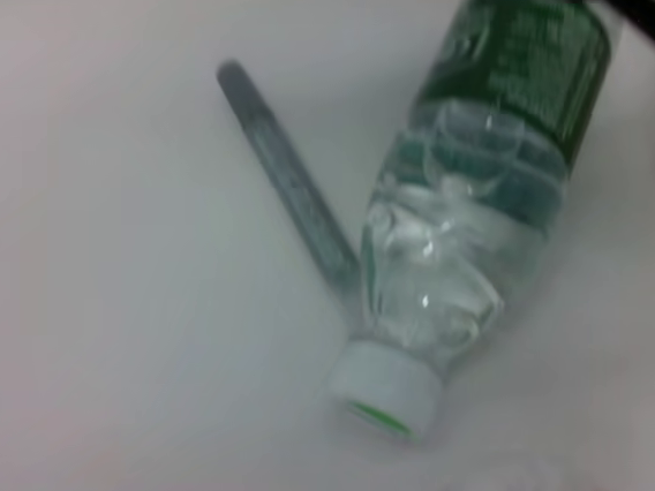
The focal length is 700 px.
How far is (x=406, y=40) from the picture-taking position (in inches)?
11.94

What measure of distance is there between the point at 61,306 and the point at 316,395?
105mm

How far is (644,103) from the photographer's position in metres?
0.27

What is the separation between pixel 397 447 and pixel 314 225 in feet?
0.28

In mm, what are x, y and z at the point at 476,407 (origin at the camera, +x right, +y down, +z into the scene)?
(49, 54, 231)

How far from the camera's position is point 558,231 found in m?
0.26

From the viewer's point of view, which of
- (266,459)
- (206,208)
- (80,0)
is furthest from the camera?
(80,0)

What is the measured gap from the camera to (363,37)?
308mm

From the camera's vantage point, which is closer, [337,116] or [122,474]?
[122,474]

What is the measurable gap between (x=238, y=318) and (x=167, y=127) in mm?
95

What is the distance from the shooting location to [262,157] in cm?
28.3

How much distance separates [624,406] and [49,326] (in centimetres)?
20.4

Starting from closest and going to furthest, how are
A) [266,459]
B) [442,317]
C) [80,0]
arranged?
[442,317], [266,459], [80,0]

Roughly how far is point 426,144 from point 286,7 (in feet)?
0.46

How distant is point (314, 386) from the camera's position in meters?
0.24

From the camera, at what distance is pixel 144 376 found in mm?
252

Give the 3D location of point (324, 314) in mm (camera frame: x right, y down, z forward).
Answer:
(-1, 25, 253)

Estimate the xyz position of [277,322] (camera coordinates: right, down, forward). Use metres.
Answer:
(-0.018, 0.028, 0.254)

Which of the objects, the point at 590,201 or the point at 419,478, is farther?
the point at 590,201

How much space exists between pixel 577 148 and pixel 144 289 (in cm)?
16.3

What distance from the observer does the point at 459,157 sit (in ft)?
0.69

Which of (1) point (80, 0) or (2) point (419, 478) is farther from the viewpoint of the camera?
(1) point (80, 0)

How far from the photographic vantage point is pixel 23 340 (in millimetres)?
264
